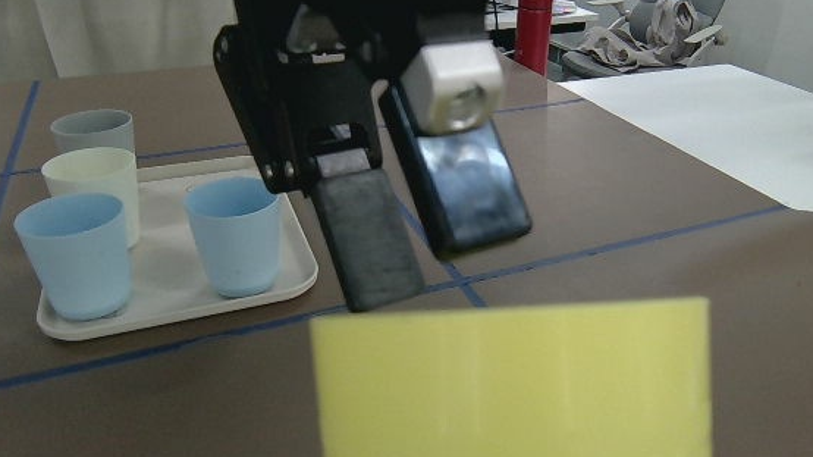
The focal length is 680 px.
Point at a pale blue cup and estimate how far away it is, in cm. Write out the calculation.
Position in the image: (82, 257)
Opposite edges: (66, 196), (80, 319)
Size in the image = √((80 - 66)² + (319 - 196)²) = 124 px
Actual size ≈ 10.0 cm
Distance from the camera = focal length × actual size / size in the image = 680 × 10.0 / 124 = 54.8 cm
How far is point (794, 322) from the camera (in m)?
0.566
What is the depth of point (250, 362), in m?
0.509
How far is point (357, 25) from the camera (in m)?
0.191
